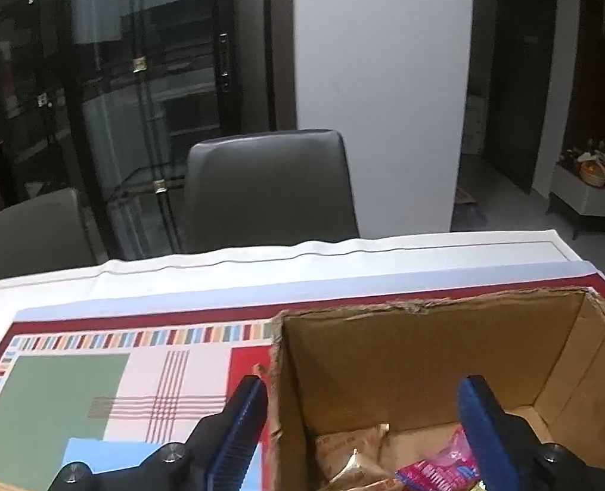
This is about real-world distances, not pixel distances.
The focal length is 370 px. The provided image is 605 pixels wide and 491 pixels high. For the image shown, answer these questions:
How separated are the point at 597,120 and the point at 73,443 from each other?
2.854 m

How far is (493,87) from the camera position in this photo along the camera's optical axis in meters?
2.840

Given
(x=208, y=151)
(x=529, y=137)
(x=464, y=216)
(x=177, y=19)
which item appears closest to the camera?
(x=208, y=151)

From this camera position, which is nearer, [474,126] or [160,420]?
[160,420]

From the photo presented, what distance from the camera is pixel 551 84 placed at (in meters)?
1.956

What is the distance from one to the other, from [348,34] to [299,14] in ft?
0.566

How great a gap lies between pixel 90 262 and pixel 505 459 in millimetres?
786

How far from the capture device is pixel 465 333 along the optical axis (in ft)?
0.741

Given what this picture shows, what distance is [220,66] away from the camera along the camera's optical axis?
118.1 centimetres

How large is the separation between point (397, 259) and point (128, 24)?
1.317 meters

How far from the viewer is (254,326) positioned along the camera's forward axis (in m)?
0.430

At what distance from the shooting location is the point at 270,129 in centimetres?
129.3

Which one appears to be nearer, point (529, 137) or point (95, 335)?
point (95, 335)

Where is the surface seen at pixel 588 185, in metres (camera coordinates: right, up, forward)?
(1.658, 0.419, 1.672)

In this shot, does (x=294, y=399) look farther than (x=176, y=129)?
No

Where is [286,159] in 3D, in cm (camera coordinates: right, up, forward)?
(-3.9, 19.1, 80.8)

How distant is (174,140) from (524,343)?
4.583 feet

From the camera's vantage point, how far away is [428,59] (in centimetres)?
108.1

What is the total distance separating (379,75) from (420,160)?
0.354 metres

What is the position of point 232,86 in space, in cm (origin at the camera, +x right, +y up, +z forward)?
(-26.5, 57.1, 122.0)

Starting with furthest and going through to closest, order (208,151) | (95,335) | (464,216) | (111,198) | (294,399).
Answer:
(464,216)
(111,198)
(208,151)
(95,335)
(294,399)

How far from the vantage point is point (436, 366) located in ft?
0.791

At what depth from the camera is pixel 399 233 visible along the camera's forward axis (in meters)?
1.433
